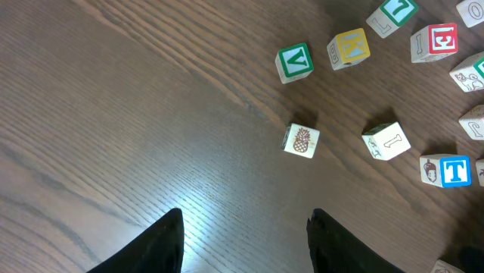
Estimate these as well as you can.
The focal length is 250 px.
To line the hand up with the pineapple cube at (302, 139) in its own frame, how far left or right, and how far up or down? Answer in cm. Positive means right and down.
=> [6.1, 4.1]
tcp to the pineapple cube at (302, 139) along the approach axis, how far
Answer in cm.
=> 15.4
